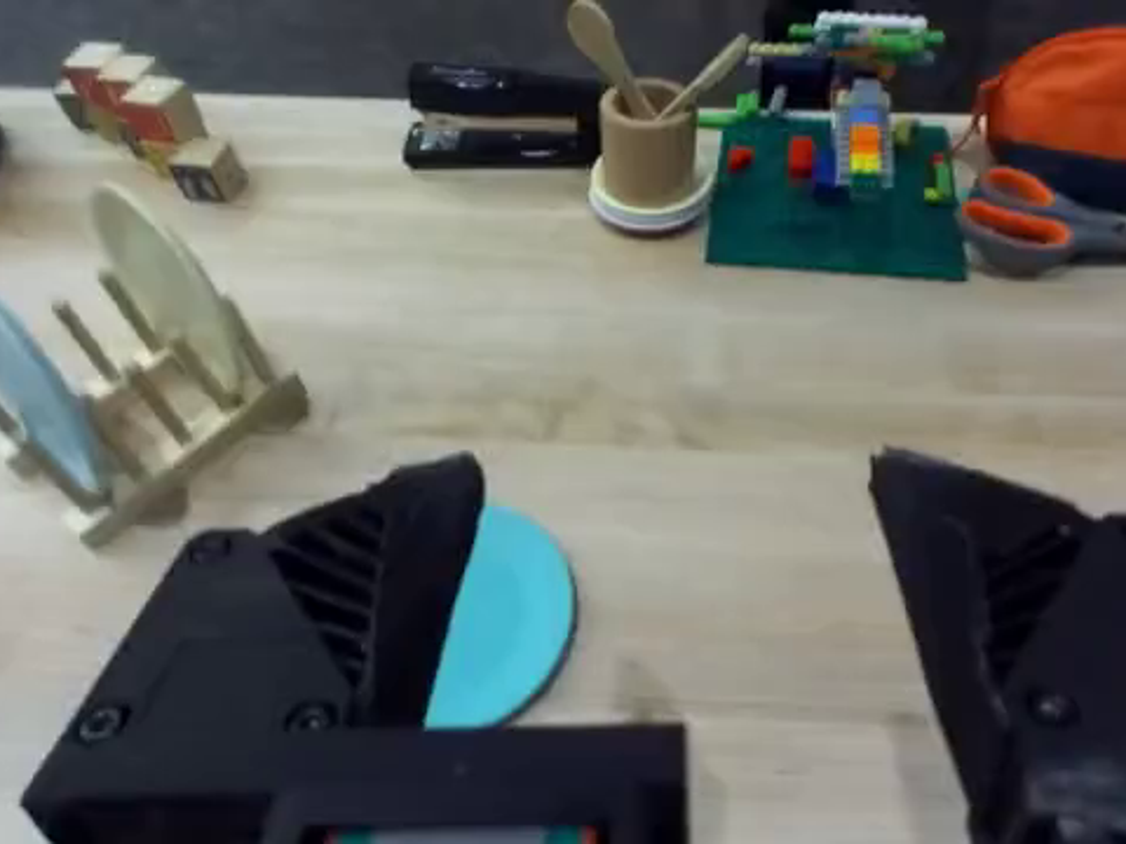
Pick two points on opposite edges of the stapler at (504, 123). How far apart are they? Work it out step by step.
Real size ≈ 6.3 cm
Opposite edges: (504, 69), (504, 167)
Size in the image = 167 - 69 = 98 px
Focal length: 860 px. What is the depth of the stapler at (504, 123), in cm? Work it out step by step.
Depth = focal length × real size / size in the image = 860 × 6.3 / 98 = 55.3 cm
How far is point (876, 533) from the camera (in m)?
0.413
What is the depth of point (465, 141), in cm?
59.0
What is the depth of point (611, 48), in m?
0.499
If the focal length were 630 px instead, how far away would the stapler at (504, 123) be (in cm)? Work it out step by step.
Depth = focal length × real size / size in the image = 630 × 6.3 / 98 = 40.5 cm
